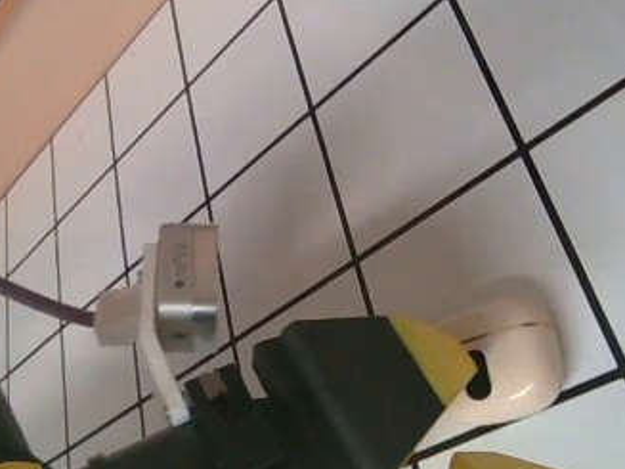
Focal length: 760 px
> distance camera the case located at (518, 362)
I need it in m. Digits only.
0.288
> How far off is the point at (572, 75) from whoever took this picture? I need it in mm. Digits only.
324
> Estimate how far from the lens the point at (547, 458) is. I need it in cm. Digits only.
29.6
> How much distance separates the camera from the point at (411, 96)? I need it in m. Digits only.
0.385
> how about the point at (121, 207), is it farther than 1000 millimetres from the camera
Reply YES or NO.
NO
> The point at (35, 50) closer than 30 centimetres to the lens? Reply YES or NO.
NO
